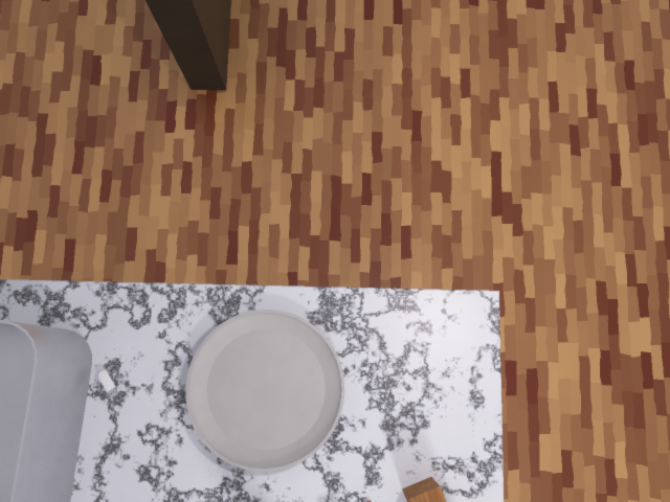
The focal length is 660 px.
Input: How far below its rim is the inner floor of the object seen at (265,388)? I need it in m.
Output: about 0.015 meters
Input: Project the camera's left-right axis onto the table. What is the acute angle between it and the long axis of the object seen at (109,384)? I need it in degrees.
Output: about 58°
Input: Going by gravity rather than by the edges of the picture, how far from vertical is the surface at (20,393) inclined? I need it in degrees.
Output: about 90°
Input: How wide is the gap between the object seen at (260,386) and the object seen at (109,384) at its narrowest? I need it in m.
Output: about 0.113 meters
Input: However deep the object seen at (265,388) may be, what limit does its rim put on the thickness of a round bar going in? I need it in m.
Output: about 0.244 meters
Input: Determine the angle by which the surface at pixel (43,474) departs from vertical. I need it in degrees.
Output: about 0°
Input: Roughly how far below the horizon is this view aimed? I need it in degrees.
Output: about 80°
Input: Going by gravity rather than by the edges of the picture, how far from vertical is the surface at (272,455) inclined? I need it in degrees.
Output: about 67°
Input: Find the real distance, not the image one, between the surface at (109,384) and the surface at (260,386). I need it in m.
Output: about 0.242 meters
